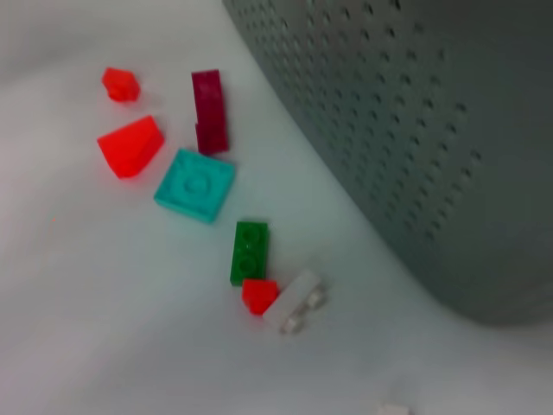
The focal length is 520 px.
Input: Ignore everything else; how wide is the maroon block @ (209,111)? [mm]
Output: 16 mm.
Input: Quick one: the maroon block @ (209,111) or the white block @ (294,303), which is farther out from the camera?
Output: The maroon block.
